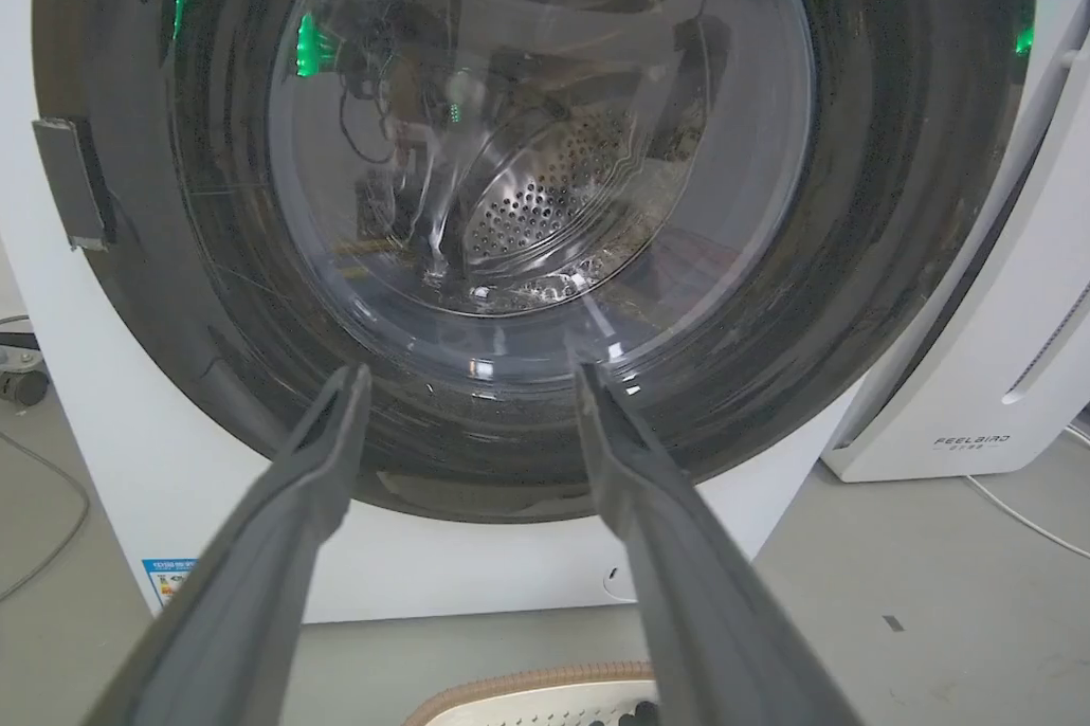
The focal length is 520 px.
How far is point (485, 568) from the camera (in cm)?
49.5
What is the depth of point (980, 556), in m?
0.695
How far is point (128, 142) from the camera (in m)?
0.237
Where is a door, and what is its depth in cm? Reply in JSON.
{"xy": [233, 298], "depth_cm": 28.9}
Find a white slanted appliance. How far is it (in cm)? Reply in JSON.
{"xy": [1004, 330], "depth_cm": 61.9}
